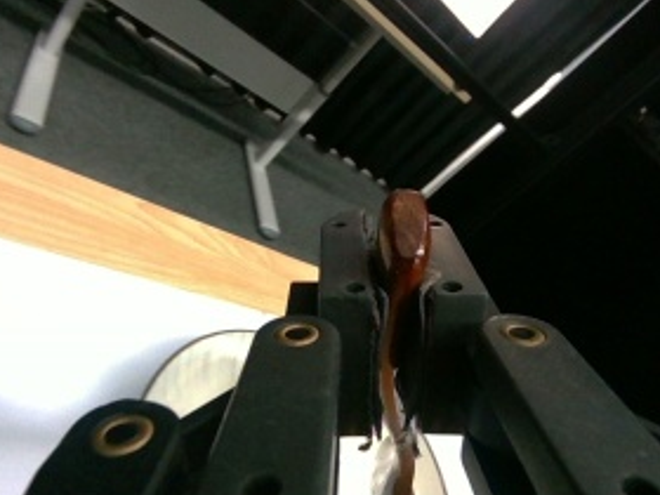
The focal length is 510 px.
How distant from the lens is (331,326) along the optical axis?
75 millimetres

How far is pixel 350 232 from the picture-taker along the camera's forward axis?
10.4 centimetres

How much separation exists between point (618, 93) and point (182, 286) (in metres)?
1.30

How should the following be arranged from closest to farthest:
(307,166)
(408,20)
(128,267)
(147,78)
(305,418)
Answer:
(305,418), (128,267), (408,20), (147,78), (307,166)

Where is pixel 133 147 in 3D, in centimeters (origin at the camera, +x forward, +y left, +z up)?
(142.3, 55.2, 28.1)

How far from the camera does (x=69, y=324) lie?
25.3 cm

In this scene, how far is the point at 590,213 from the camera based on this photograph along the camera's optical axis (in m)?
1.32

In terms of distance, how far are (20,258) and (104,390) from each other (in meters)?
0.08

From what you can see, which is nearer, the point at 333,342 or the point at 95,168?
the point at 333,342

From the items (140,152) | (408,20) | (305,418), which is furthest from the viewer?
(140,152)

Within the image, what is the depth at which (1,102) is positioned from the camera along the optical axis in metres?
1.20

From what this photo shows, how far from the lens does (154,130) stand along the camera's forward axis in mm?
1555

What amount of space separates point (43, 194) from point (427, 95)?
7.181 ft

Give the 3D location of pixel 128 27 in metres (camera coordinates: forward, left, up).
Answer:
(1.778, 0.712, 0.779)

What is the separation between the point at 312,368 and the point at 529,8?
2.42 m

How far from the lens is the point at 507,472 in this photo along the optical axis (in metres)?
0.07

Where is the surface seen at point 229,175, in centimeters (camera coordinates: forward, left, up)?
(170.0, 33.4, 24.0)

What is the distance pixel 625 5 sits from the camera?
216.4 centimetres

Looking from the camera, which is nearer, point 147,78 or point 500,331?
point 500,331

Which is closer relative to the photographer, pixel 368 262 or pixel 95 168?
pixel 368 262

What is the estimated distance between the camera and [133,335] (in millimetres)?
276

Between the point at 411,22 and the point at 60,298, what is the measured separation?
41.17 inches

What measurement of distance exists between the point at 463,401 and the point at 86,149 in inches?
54.37
